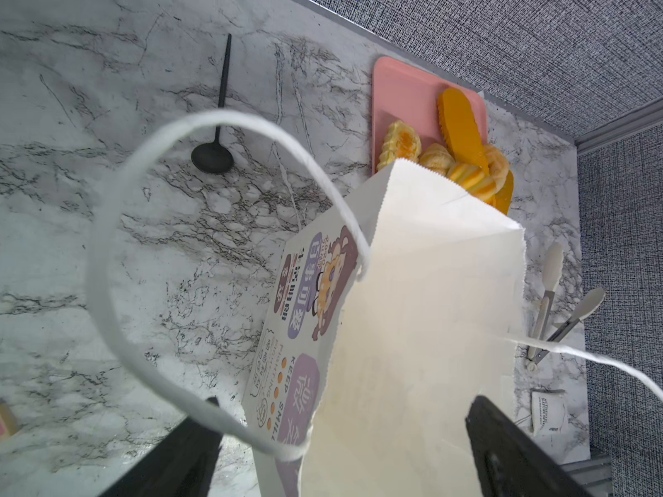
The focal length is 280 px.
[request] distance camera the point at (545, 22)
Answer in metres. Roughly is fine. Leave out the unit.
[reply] 0.48
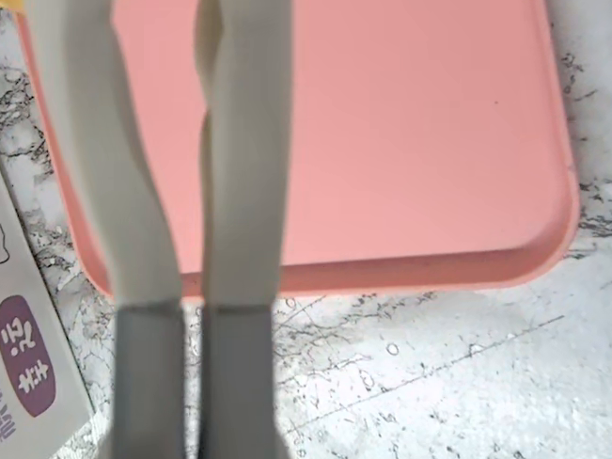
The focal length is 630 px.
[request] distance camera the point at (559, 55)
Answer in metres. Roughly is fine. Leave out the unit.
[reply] 0.26
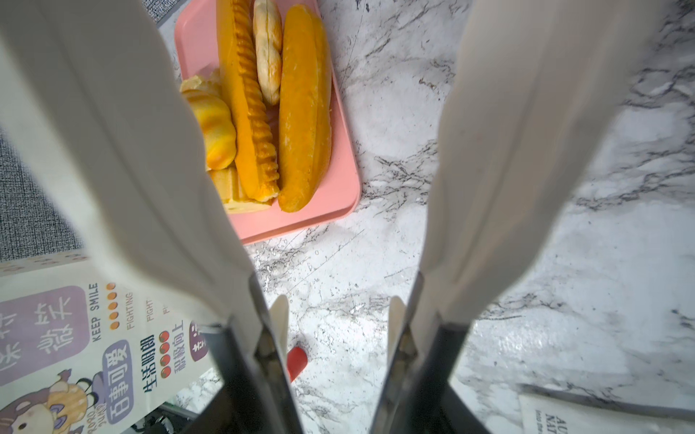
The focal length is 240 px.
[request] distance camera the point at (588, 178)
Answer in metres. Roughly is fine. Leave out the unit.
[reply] 0.20
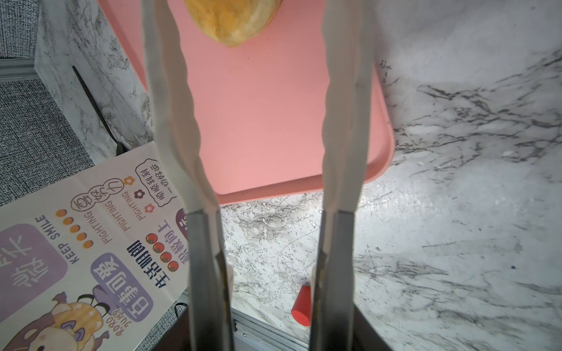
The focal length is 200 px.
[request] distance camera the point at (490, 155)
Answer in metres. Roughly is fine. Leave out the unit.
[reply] 0.13
